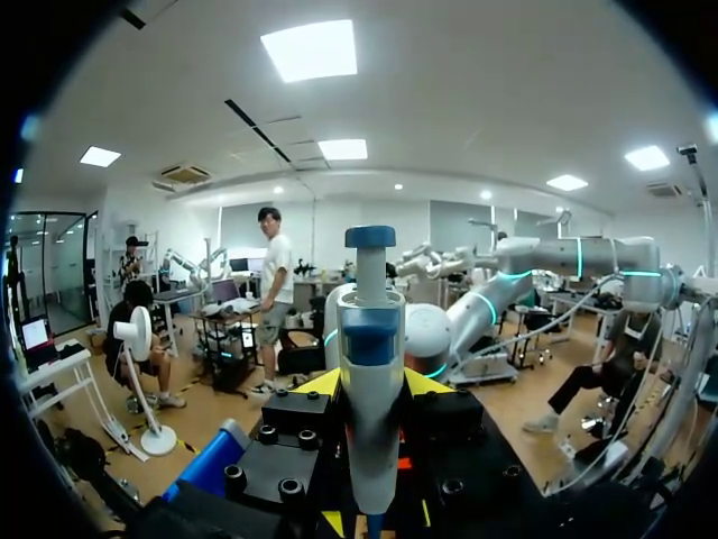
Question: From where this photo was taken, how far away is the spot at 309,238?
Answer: 5130 millimeters.

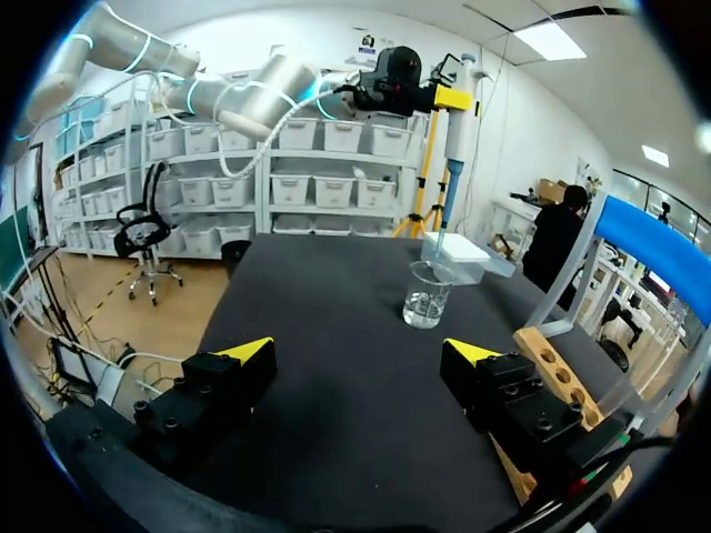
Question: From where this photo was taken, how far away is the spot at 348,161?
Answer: 1883 millimeters.

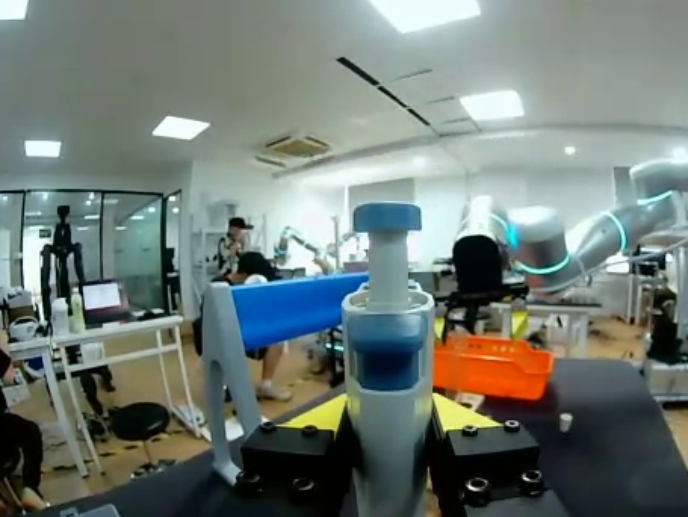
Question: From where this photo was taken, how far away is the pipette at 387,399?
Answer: 79 millimeters.

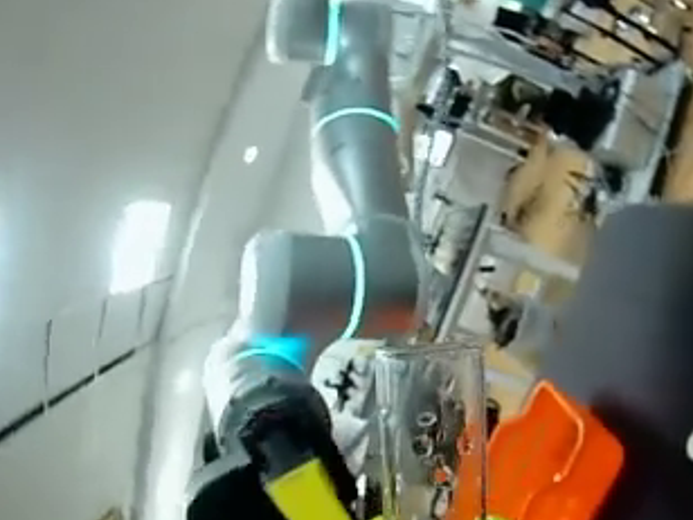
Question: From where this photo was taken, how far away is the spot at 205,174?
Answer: 3728 millimeters.

